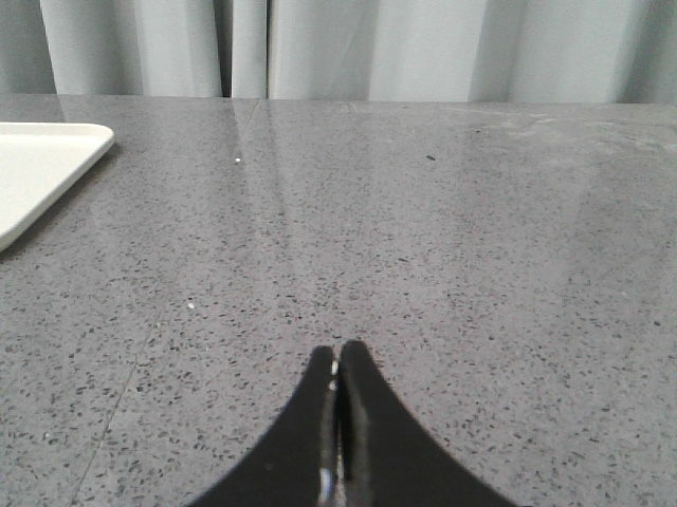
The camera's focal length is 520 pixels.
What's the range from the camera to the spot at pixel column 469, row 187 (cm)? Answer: 38.6
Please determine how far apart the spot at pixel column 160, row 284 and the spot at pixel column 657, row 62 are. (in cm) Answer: 61.7
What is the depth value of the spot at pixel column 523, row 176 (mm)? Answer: 407
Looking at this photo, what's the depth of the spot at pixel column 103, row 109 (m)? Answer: 0.543
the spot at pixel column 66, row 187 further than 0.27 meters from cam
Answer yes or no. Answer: Yes
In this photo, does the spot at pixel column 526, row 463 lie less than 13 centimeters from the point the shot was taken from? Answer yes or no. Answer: No
